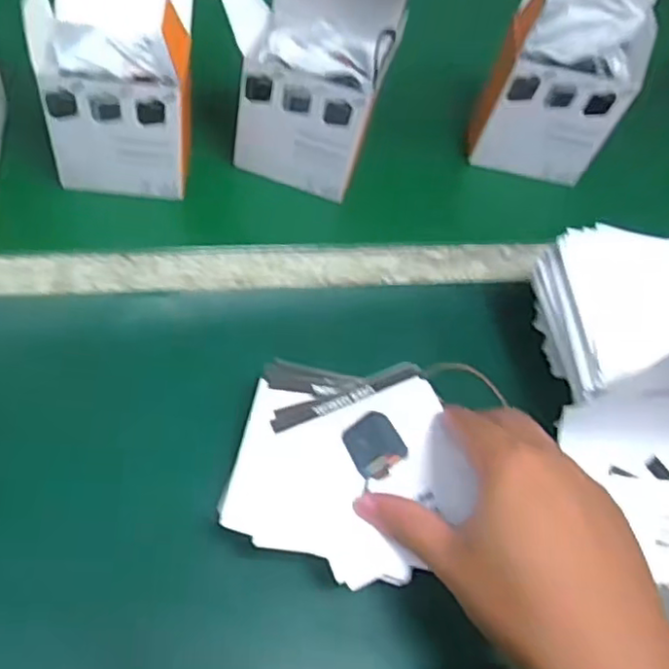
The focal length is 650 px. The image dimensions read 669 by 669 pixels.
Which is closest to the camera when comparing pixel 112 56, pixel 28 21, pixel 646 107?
pixel 28 21

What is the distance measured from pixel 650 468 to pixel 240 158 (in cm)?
37.5

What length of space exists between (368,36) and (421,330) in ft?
0.71

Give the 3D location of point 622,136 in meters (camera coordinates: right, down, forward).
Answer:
(0.310, -0.215, 0.736)

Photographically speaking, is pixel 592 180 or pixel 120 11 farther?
pixel 592 180

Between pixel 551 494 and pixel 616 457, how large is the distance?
0.18 metres

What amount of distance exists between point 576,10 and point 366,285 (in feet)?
0.84

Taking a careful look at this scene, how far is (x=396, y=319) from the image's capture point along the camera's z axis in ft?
1.60

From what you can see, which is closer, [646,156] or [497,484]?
[497,484]

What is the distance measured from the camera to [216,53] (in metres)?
0.58

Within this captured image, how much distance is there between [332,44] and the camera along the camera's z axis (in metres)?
0.48

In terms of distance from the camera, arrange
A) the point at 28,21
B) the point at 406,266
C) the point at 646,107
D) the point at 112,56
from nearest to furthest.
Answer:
1. the point at 28,21
2. the point at 112,56
3. the point at 406,266
4. the point at 646,107

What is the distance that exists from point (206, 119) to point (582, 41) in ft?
1.06

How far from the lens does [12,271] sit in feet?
1.46

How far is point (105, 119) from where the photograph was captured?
0.44 metres

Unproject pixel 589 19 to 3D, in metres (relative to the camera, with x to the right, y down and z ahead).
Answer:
(0.189, -0.235, 0.501)

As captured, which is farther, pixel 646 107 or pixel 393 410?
pixel 646 107

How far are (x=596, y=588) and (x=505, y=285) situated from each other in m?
0.28

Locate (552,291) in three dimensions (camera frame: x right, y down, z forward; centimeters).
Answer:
(14.0, -2.9, 43.9)

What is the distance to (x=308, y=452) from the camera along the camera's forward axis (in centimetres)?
37.7

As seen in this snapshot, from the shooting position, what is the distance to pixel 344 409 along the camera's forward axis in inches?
15.48

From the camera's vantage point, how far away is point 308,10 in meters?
0.47

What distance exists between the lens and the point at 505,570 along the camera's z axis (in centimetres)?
29.2
